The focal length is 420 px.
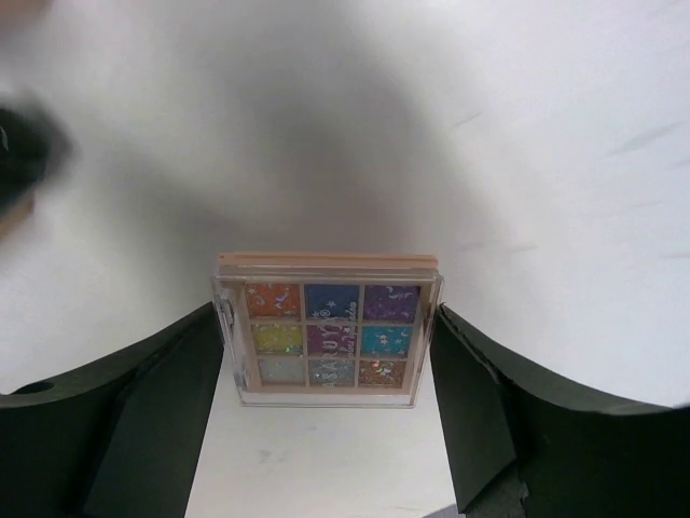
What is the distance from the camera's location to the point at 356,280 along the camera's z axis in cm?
13.3

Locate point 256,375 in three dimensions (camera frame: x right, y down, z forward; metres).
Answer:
(-0.034, 0.041, 0.160)

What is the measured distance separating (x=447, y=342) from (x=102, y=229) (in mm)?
127

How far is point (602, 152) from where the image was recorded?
146mm

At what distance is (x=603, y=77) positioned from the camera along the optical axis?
0.429ft

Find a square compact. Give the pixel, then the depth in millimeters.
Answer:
(329,332), 147 millimeters

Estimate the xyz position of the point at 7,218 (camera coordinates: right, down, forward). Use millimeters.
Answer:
(-106, -15, 130)

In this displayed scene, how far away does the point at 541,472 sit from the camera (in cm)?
6.7

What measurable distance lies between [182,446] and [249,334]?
44 millimetres

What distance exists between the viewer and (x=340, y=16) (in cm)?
11.7

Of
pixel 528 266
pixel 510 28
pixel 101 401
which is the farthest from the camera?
pixel 528 266

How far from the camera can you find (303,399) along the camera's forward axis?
17.1 centimetres

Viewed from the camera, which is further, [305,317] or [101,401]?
[305,317]

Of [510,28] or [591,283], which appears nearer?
[510,28]

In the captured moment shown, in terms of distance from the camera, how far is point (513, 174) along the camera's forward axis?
0.149 metres

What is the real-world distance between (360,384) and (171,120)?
4.54 inches

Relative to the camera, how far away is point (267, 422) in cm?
23.2

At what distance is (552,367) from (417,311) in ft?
0.390
